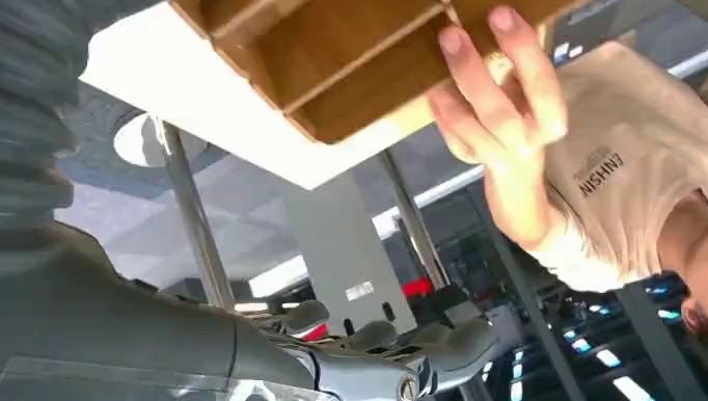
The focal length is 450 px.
1. What's the depth of pixel (x=254, y=67) in this frame?
The camera sees pixel (x=254, y=67) at a depth of 24.5 centimetres.
2. Who is nearer to the camera, pixel (x=328, y=35) or pixel (x=634, y=211)?
Of pixel (x=328, y=35) and pixel (x=634, y=211), the shallower in depth is pixel (x=328, y=35).
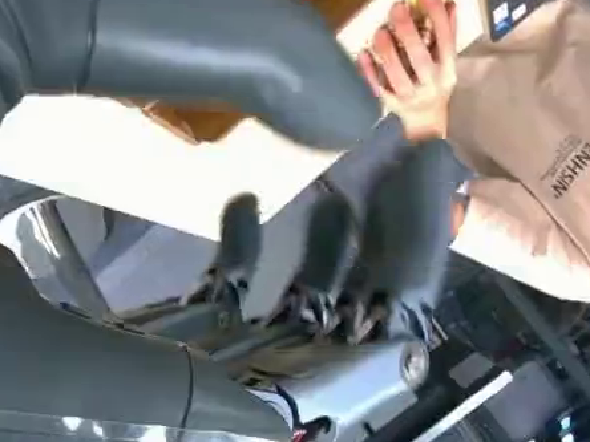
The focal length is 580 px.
3. What's the depth of pixel (x=568, y=267) in this frame?
The camera sees pixel (x=568, y=267) at a depth of 74.0 centimetres.
4. Who is nearer to the camera, pixel (x=269, y=194) or pixel (x=538, y=262)?
Of pixel (x=269, y=194) and pixel (x=538, y=262), the shallower in depth is pixel (x=269, y=194).
